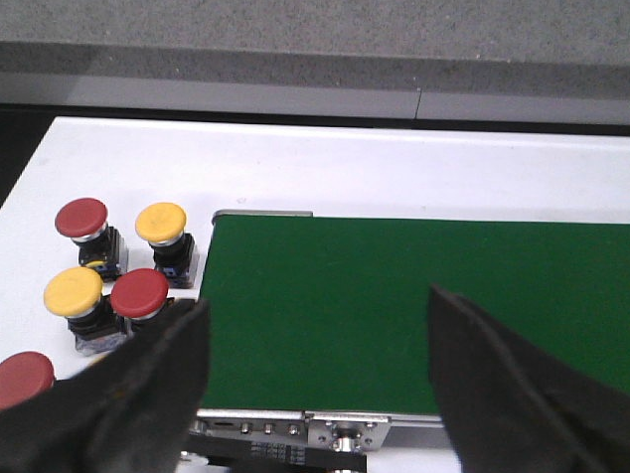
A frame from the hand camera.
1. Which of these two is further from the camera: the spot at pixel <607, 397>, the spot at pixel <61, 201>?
The spot at pixel <61, 201>.
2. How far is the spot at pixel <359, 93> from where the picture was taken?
0.512 metres.
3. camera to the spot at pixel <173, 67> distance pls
0.498 metres.
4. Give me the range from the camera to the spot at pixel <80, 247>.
0.389 metres.
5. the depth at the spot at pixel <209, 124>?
0.547 metres.
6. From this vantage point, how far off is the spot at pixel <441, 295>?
0.116 metres.
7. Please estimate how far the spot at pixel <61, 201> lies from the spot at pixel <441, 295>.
0.460 metres.
